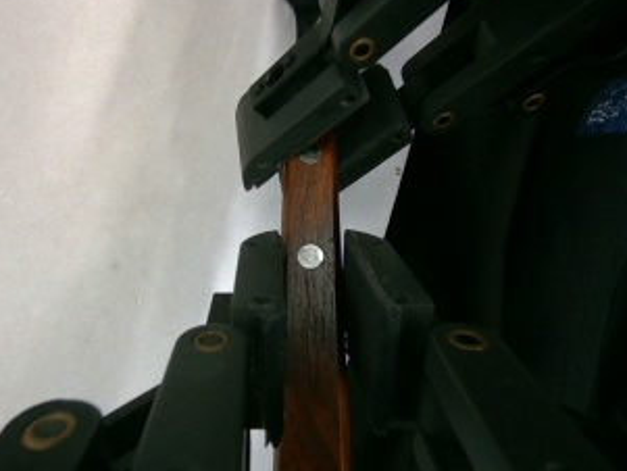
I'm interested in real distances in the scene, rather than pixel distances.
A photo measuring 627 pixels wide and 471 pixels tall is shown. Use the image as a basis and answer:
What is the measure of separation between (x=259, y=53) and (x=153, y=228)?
0.073 meters

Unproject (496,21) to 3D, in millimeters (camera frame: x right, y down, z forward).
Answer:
(41, -48, 106)

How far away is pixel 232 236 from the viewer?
6.16 inches

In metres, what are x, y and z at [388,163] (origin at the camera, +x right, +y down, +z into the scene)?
(0.028, -0.027, 0.173)

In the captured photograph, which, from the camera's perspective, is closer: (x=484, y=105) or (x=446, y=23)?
(x=484, y=105)

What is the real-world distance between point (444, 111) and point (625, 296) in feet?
0.523

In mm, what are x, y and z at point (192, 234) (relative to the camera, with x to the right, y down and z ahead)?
(-42, 0, 153)

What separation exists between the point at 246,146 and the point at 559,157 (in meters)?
0.180

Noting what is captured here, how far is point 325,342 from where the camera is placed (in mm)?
84

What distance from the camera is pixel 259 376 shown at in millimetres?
71

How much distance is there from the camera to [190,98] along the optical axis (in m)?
0.154

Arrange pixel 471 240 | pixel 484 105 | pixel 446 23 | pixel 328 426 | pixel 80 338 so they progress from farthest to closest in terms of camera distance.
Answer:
pixel 471 240, pixel 446 23, pixel 80 338, pixel 484 105, pixel 328 426

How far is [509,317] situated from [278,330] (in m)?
0.197

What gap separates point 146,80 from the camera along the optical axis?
15.0cm

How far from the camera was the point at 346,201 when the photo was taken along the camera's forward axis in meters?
0.168

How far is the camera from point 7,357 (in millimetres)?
136

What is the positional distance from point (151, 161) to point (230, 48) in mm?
49

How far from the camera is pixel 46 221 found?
0.459ft

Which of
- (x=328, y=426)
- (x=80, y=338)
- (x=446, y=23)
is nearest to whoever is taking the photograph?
(x=328, y=426)

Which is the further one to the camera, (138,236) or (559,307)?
(559,307)

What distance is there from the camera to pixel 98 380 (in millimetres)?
143

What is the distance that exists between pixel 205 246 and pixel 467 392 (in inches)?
4.45

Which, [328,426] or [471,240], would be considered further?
[471,240]
